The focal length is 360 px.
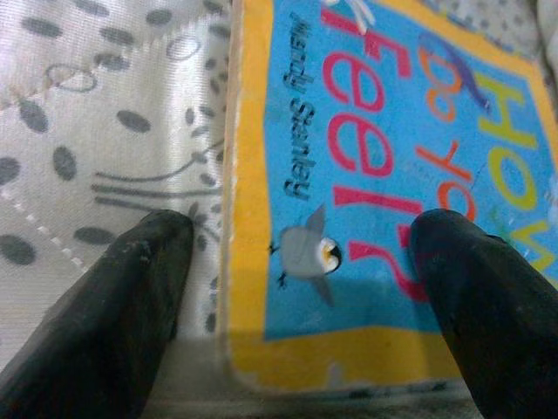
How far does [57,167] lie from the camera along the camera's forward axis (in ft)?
0.292

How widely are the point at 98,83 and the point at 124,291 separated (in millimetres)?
66

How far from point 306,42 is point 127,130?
0.064 m

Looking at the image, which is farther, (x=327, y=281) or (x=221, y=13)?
(x=221, y=13)

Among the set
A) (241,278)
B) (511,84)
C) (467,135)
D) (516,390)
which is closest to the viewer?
(516,390)

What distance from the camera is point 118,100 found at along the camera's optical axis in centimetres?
10.0

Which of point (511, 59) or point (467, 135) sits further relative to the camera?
point (511, 59)

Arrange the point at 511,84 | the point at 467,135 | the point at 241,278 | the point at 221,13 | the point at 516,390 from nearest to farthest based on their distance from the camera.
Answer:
the point at 516,390
the point at 241,278
the point at 221,13
the point at 467,135
the point at 511,84

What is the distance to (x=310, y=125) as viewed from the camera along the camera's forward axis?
10.8 cm

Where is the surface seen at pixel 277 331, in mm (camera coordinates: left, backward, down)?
(1, -84, 29)

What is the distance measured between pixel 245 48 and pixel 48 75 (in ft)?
0.180

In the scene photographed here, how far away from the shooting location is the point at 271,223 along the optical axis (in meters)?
0.093

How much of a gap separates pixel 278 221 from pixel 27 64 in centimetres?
7.8

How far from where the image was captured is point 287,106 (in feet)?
0.351

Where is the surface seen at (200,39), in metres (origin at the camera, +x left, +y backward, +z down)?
(0.025, -0.112, -0.054)

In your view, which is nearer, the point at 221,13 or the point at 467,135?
the point at 221,13

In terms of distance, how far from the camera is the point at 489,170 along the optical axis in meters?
0.143

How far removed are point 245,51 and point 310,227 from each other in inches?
2.25

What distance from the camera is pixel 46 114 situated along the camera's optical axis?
3.64 inches

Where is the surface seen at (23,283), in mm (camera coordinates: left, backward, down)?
(56, -78, 16)

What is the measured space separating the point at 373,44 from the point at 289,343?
113 mm

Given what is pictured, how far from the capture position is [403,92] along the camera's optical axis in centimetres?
13.5

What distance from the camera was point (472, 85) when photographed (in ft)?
0.525
